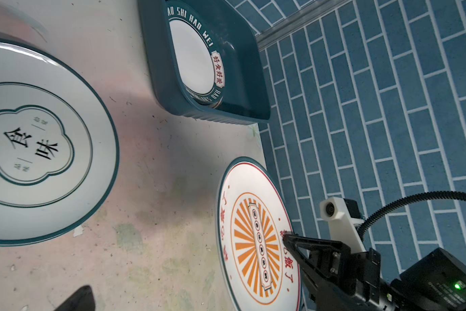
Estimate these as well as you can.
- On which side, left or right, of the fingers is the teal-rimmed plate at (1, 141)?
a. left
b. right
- a
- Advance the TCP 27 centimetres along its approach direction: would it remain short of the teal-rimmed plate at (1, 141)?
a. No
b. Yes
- a
